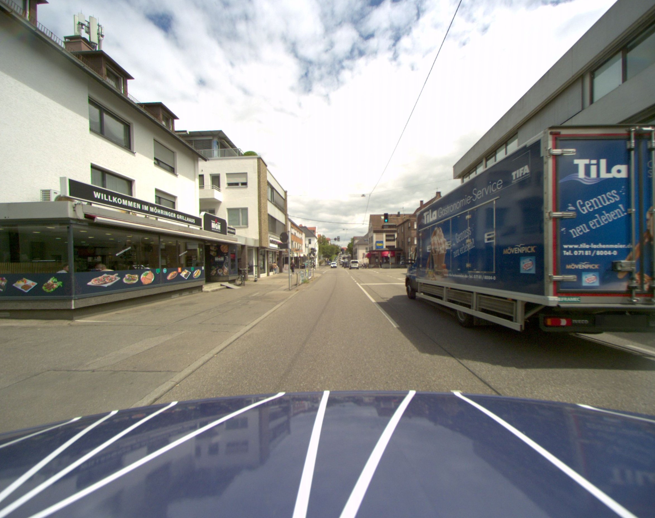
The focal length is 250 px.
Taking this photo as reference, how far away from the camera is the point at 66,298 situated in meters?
6.46

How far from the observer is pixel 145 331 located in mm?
6186

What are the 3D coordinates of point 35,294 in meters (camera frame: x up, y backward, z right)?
(-0.91, -6.49, -7.54)

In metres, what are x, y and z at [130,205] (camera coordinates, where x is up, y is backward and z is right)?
(1.80, -8.59, -6.67)

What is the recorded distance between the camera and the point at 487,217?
4665 mm

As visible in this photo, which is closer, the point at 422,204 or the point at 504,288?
the point at 504,288

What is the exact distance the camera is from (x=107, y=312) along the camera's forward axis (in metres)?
7.58

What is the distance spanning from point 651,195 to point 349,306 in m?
7.77

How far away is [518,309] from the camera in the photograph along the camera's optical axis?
3.84 m

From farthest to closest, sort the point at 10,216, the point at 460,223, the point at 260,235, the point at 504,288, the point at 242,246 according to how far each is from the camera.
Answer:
the point at 260,235
the point at 242,246
the point at 10,216
the point at 460,223
the point at 504,288

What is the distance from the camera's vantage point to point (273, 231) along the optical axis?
91.4 feet

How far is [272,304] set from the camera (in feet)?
32.7

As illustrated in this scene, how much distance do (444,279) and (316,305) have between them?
5.08 m

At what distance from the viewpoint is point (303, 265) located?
2050 inches

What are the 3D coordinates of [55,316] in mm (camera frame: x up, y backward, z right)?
(-1484, -6521, -7050)

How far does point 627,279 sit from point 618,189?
875mm

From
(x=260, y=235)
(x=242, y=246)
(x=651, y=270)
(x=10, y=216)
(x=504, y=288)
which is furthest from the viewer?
(x=260, y=235)

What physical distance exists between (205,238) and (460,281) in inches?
466

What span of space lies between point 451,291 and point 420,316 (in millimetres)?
1816

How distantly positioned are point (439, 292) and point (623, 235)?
4.27 metres

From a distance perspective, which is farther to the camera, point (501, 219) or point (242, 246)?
point (242, 246)

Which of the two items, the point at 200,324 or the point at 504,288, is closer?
the point at 504,288

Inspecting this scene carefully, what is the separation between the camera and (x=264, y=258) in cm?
2644
